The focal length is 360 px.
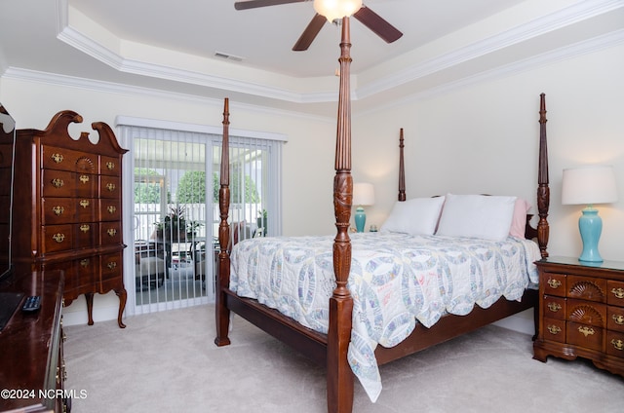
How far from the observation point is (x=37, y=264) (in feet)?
8.87

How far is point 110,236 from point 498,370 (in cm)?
336

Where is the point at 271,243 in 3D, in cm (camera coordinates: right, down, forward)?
(-30, 27, 265)

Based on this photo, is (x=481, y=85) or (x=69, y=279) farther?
(x=481, y=85)

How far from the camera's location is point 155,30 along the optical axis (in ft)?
10.6

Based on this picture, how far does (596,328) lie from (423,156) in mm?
2311

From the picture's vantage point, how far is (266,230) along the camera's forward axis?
4.70 meters

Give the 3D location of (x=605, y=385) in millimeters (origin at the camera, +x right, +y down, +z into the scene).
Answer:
(1819, 1107, 2236)

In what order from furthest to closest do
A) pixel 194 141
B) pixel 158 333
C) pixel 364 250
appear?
pixel 194 141, pixel 158 333, pixel 364 250

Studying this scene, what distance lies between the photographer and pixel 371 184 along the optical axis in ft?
15.0

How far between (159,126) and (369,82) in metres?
2.41

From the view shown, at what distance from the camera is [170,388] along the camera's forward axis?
7.34 ft

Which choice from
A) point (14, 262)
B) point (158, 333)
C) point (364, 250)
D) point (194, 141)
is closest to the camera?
point (364, 250)

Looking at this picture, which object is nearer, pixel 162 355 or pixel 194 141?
pixel 162 355

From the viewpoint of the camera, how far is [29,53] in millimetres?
2957

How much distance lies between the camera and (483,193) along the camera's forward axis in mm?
3531

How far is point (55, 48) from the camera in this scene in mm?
2887

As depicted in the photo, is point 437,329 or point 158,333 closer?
point 437,329

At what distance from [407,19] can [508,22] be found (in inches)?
31.7

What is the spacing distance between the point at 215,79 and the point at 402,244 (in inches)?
105

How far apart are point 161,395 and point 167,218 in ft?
7.23

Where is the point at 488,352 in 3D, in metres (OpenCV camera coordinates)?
(1.35, 1.12, 2.77)

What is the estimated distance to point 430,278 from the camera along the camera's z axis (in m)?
2.10
